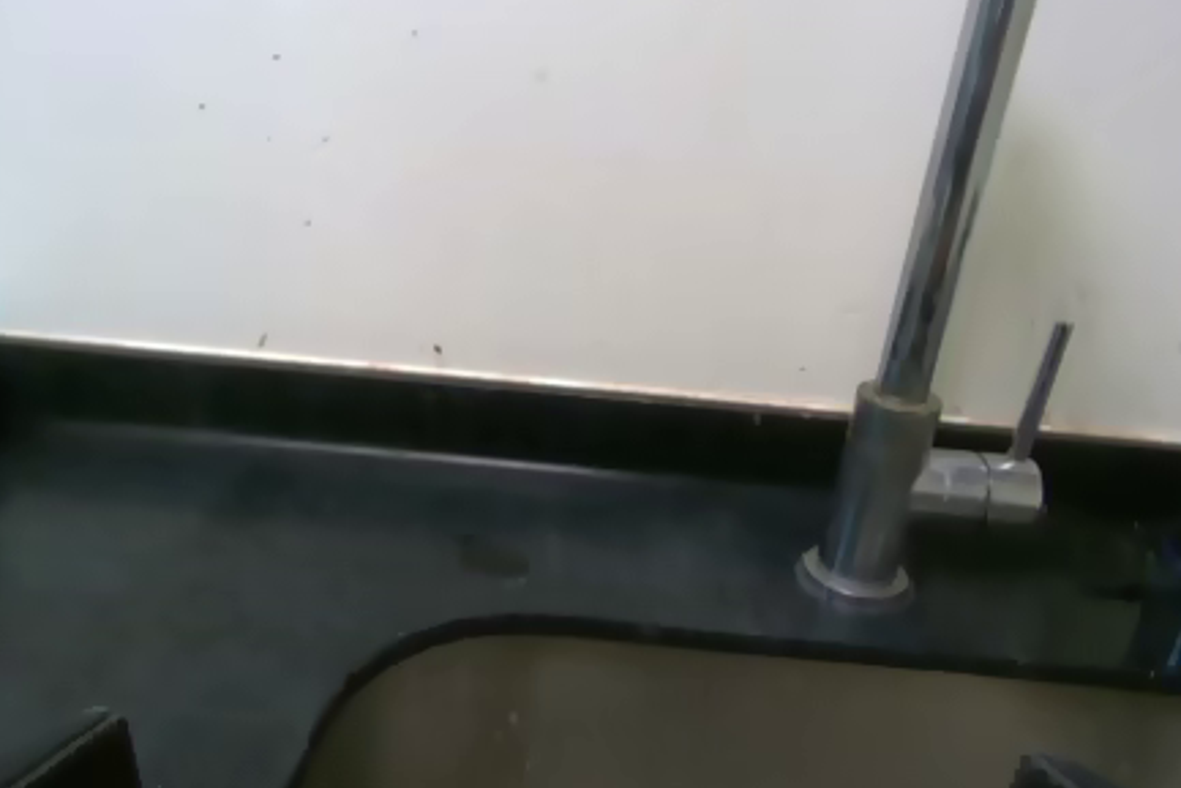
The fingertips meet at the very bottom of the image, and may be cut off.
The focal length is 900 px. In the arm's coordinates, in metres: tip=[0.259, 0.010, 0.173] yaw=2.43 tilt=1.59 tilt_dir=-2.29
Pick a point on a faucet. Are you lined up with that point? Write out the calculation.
Faucet: pixel (915, 377)
Going straight down, the gripper lands: below the image
Offset right in the image ≈ 0.146 m
Offset up in the image ≈ 0.288 m
Image right, in the arm's axes = (cos(yaw), sin(yaw)) = (cos(2.43), sin(2.43)) = (-0.757, 0.653)
Image up, in the arm's axes = (-sin(yaw), cos(yaw)) = (-0.653, -0.757)
Move = offset right × image right + offset up × image up = 0.146 × (-0.757, 0.653) + 0.288 × (-0.653, -0.757) = (-0.299, -0.123) m
New position = tip + move = (0.259, 0.010) + (-0.299, -0.123) = (-0.040, -0.113) m
Distance to move = √((-0.299)² + (-0.123)²) = 0.323 m
Lined up (within 0.02 m)? 0.323 ≥ 0.02, so no
